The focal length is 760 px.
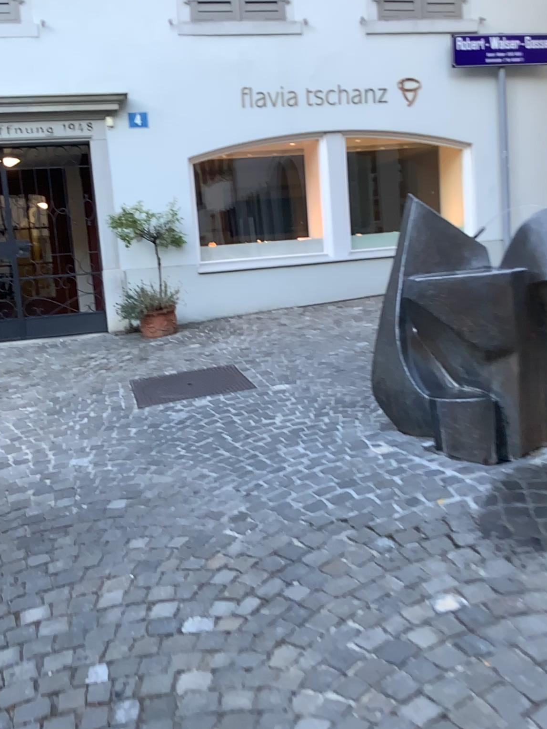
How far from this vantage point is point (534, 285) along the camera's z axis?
11.0 feet

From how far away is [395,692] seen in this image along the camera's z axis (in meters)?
2.00

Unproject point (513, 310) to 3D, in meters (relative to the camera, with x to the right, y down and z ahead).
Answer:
(1.04, -0.23, 3.28)

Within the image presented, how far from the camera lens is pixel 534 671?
2.01 meters

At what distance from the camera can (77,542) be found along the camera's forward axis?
316 cm

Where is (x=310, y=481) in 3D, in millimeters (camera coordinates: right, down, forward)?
(163, 526, 3426)

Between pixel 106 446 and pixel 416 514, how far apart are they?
2034mm

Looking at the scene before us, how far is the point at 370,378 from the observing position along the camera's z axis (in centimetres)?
393

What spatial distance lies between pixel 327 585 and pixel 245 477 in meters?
1.10

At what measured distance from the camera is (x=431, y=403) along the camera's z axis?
354 cm

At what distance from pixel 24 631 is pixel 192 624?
23.1 inches

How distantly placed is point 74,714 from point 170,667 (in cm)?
29

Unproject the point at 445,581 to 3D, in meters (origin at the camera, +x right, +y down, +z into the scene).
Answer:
(0.55, 0.70, 2.47)

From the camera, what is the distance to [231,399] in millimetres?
4939

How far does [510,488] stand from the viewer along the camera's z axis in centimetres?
298

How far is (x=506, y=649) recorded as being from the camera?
211cm
